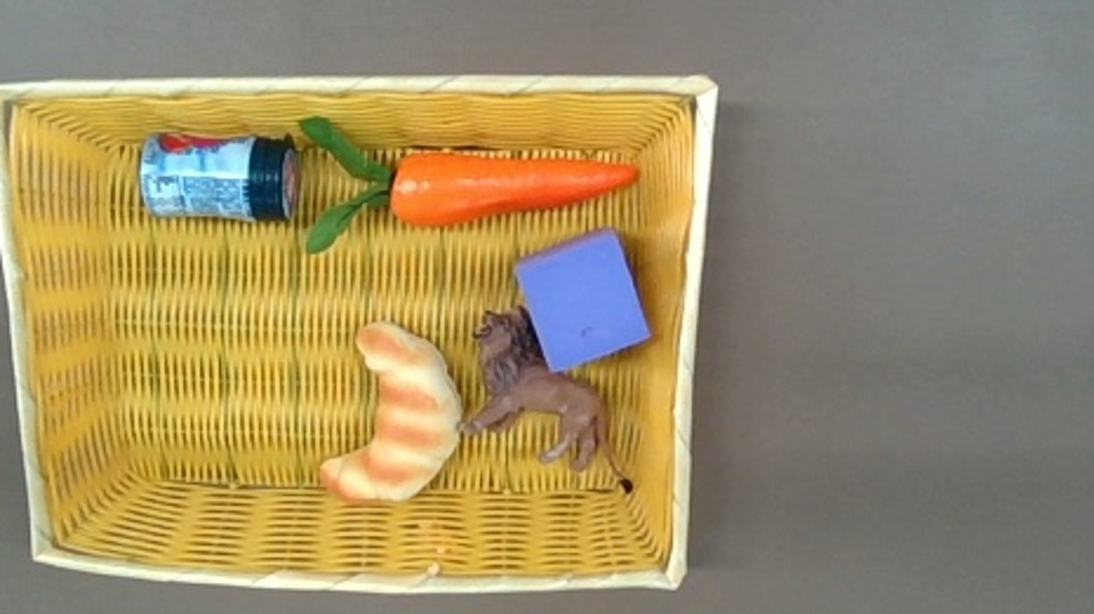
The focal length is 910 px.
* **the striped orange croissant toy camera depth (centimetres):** 54
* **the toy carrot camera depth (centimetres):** 52
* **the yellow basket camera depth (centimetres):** 58
